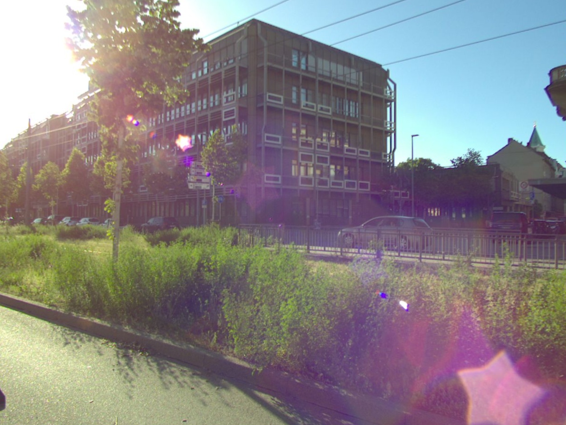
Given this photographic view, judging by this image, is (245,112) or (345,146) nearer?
(245,112)

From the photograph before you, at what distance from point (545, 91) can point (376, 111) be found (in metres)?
36.2

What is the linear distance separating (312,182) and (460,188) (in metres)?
16.4

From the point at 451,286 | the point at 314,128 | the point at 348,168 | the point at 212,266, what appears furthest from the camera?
the point at 348,168

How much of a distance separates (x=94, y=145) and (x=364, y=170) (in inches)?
1636

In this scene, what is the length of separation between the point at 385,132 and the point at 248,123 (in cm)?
2238

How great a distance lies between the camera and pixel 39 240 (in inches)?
1100

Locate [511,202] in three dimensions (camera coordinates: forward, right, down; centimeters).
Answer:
(7889, 3716, -162)

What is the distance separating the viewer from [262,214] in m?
48.0

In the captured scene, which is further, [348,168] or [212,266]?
[348,168]

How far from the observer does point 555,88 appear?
25279mm

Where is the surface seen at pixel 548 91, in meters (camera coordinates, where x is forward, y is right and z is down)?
(25.88, 14.17, -6.30)

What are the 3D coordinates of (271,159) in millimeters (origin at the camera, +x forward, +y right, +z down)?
(48913, -1196, -5372)

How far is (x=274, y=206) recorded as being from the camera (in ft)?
161

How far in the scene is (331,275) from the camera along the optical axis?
11.5 meters

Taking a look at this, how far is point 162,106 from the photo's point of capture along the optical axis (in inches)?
317

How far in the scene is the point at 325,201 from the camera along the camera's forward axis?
55.0m

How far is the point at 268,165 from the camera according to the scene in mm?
48693

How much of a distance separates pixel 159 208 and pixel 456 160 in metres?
37.8

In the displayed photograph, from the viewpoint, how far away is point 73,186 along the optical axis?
58.1 meters

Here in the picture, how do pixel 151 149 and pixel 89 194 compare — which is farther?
pixel 151 149

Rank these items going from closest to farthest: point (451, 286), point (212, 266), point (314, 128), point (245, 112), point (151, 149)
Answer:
point (212, 266), point (451, 286), point (245, 112), point (314, 128), point (151, 149)

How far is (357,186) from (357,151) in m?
4.21
